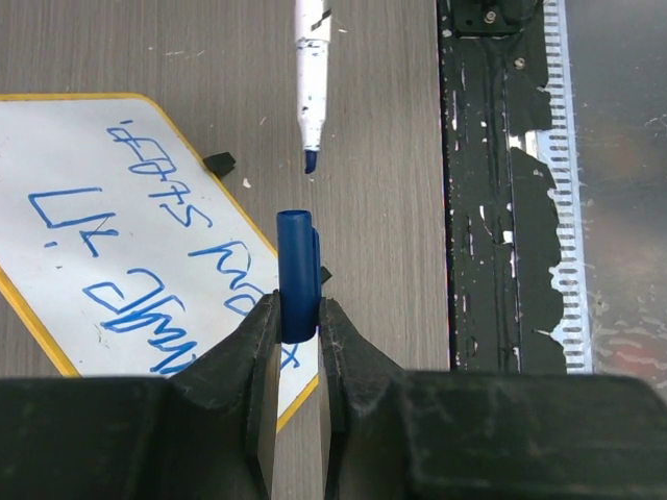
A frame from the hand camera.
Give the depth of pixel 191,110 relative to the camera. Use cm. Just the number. 43.7
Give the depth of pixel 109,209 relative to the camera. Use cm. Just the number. 30.4
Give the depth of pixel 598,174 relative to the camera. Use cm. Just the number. 45.7
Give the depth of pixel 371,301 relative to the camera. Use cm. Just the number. 42.9
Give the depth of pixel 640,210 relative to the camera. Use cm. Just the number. 45.6
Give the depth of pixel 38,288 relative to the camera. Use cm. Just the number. 23.9
